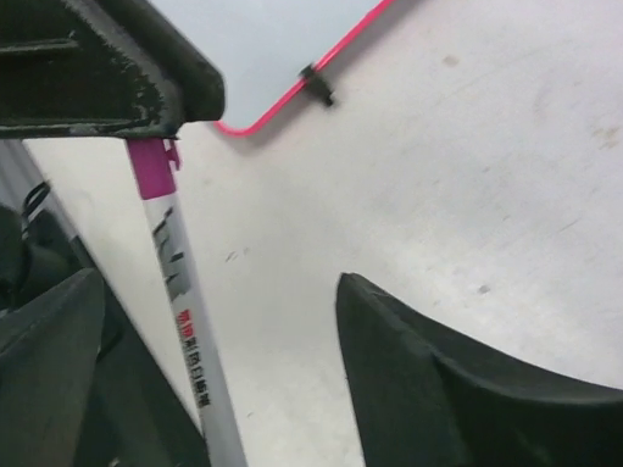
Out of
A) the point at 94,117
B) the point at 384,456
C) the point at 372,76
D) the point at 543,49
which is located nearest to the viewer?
the point at 384,456

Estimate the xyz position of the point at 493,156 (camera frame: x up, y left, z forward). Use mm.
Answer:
(55, -126, 396)

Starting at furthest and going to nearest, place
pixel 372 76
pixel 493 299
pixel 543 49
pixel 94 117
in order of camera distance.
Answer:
pixel 372 76 > pixel 543 49 > pixel 493 299 > pixel 94 117

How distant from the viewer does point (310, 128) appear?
46.5 cm

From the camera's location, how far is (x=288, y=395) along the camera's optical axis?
394 mm

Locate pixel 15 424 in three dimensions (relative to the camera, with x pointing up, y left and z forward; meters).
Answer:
(-0.031, 0.048, 0.080)

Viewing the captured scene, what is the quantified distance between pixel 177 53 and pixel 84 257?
43.2 cm

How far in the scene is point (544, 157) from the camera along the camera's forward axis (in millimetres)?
382

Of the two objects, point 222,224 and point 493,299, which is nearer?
point 493,299

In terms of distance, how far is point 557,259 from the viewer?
359 millimetres

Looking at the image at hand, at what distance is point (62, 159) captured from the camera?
0.59m

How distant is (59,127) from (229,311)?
0.31 meters

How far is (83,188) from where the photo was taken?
1.834 ft

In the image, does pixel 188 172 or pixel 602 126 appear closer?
pixel 602 126

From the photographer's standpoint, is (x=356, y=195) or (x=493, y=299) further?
(x=356, y=195)

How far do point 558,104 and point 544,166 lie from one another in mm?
47

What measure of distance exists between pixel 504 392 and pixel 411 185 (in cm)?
35.0

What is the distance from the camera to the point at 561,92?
0.39 m

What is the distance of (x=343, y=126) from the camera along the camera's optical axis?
453 millimetres

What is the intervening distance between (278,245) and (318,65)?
156 mm

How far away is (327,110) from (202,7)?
0.460 ft

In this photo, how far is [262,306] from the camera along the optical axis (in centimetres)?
42.6

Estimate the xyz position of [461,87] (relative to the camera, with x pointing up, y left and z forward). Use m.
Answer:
(0.112, -0.113, 0.423)
